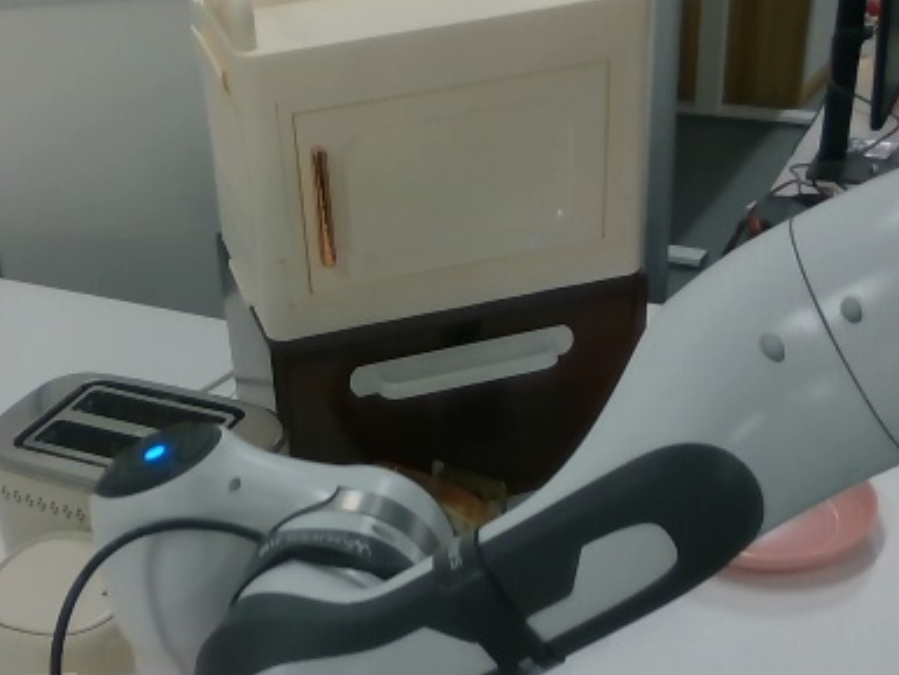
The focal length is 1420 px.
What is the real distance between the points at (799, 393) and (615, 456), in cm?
7.3
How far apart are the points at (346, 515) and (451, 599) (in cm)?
10.8
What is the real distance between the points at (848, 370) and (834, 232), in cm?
5.3
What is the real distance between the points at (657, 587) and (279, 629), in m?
0.157
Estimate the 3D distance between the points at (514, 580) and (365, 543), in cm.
10.4
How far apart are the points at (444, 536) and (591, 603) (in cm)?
14.2
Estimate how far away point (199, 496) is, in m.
0.674
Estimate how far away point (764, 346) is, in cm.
54.8
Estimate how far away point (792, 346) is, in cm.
54.4
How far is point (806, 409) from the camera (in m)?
0.546
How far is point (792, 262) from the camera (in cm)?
55.4
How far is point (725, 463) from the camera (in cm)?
54.5
